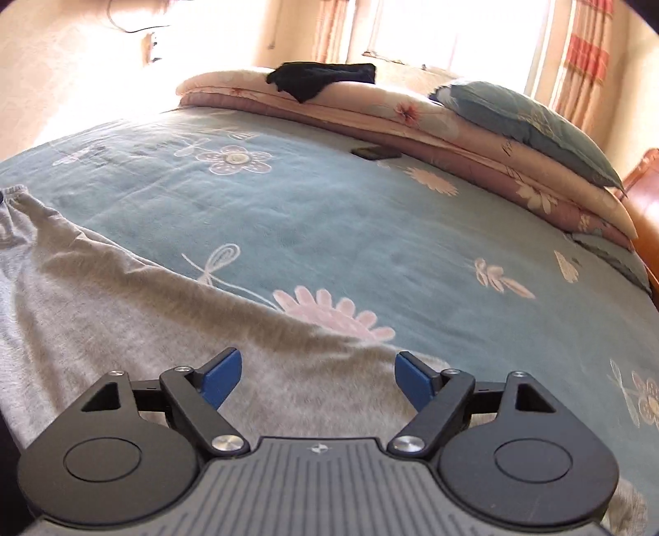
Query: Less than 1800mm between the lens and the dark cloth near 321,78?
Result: yes
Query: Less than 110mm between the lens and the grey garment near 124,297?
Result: no
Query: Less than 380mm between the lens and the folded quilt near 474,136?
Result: no
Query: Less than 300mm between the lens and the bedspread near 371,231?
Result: no
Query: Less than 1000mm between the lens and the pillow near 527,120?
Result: yes
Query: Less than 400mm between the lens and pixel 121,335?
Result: yes
